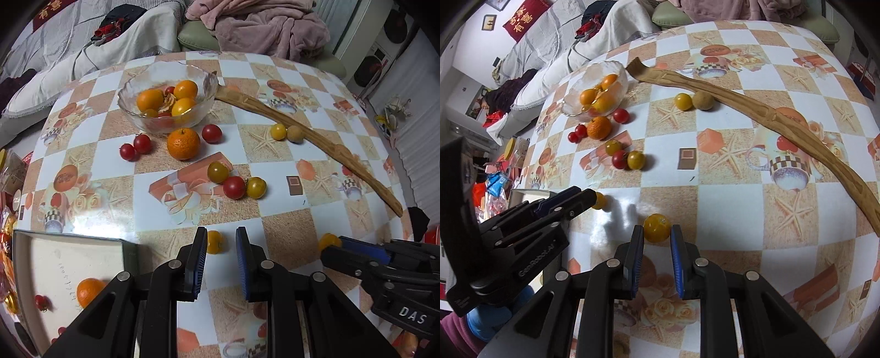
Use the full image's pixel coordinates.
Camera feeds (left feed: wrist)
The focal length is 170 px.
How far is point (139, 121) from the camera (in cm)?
15.6
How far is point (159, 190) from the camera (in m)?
0.171
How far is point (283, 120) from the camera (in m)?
0.225
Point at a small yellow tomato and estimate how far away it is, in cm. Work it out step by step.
Pixel: (215, 242)
Edge pixels: (215, 254), (215, 230)
Span in the image = 254 − 230 = 24 px
Real span ≈ 2.2 cm
Depth = focal length × real span / span in the image = 170 × 2.2 / 24 = 15.6 cm
